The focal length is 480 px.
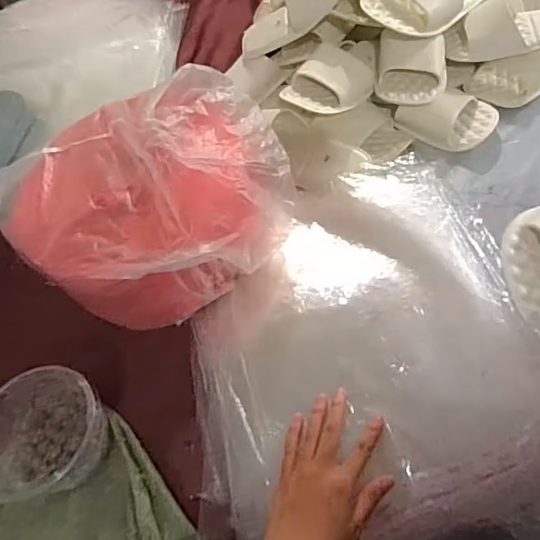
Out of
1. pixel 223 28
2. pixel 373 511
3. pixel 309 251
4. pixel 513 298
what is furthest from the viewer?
pixel 223 28

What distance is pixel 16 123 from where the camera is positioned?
2.623ft

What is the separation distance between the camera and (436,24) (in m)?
0.601

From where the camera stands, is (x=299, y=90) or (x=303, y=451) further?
(x=299, y=90)

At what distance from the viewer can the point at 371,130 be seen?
662mm

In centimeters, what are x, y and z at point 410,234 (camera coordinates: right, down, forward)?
(17.4, -4.5, 57.3)

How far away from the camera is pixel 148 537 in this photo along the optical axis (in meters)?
0.515

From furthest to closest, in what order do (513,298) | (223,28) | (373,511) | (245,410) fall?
(223,28) → (245,410) → (373,511) → (513,298)

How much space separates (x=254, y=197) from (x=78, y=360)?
30.9cm

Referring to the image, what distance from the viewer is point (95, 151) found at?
1.995 ft

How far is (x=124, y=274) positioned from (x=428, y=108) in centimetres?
45.0

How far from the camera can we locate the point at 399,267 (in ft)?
1.854

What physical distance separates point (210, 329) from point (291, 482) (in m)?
0.188

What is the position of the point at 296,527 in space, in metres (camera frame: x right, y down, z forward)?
(0.028, 0.209, 0.443)

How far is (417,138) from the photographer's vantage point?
2.179 ft

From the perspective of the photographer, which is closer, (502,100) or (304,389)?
(304,389)

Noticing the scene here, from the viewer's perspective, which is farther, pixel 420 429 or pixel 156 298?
pixel 156 298

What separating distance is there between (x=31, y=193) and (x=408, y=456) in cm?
50.5

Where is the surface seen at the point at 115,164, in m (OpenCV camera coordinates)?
(-0.176, -0.129, 0.584)

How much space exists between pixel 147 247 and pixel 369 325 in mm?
251

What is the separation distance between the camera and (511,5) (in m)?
0.662

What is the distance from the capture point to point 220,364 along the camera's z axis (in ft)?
1.833

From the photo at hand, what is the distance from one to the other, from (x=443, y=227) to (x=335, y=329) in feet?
0.594
